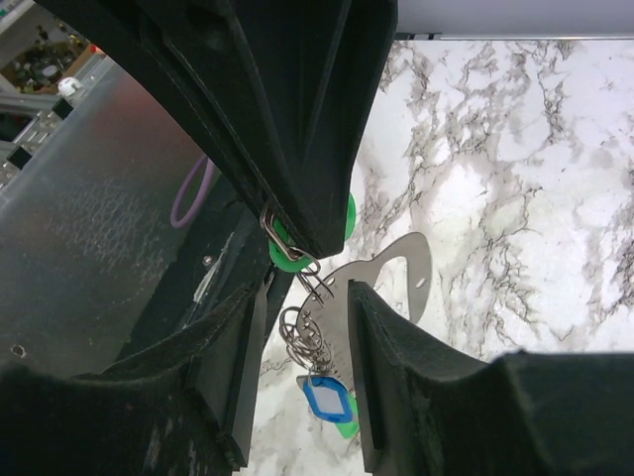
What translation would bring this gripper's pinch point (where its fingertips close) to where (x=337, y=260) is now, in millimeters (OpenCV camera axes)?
(24, 1, 262)

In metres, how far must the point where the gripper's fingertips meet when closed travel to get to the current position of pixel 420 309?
0.24

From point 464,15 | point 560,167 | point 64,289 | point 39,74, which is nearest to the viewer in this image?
point 560,167

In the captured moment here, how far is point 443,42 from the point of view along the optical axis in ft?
1.82

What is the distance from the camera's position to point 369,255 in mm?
404

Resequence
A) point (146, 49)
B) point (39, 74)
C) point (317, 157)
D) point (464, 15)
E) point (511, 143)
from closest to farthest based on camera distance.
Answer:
point (146, 49), point (317, 157), point (511, 143), point (464, 15), point (39, 74)

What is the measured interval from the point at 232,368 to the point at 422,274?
1.012 feet

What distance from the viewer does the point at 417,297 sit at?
0.37 m

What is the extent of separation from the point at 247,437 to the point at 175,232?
409mm

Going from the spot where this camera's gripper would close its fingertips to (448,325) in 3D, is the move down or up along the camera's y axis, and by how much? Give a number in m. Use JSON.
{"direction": "down", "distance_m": 0.057}

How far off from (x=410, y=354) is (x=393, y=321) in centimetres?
2.2

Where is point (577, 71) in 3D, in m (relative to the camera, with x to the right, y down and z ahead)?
(0.311, -0.205, 0.465)

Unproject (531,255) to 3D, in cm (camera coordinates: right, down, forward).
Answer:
(19.9, 1.4, 36.3)

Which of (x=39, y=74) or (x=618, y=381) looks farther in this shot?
(x=39, y=74)

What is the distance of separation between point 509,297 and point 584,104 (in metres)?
0.26

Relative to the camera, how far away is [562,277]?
1.133 ft

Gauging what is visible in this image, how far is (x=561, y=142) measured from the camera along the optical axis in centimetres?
41.8

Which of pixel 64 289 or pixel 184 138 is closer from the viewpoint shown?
pixel 64 289

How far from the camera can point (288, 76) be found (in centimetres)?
9.8

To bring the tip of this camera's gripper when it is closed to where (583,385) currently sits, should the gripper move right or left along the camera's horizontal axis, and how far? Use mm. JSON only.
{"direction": "right", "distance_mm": 27}

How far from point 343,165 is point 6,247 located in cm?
62.2

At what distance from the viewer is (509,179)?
41.0cm

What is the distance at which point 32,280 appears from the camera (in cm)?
50.1

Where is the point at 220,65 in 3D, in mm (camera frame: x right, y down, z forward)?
(-21, -36, 80)

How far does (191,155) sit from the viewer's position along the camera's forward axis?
55.3 cm

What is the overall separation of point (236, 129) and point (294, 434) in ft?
1.01

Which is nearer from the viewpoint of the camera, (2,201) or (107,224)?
(107,224)
